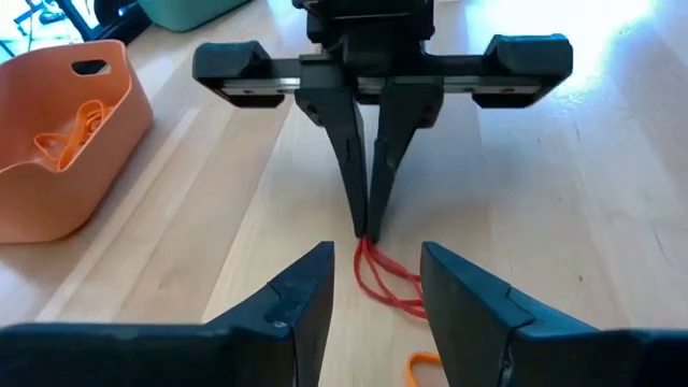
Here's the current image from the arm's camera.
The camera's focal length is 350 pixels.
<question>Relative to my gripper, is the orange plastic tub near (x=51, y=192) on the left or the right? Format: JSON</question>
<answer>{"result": "left"}</answer>
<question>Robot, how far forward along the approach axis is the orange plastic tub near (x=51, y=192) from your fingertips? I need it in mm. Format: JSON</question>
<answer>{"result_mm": 84}</answer>
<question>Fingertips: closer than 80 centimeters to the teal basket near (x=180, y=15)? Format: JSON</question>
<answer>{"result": true}</answer>
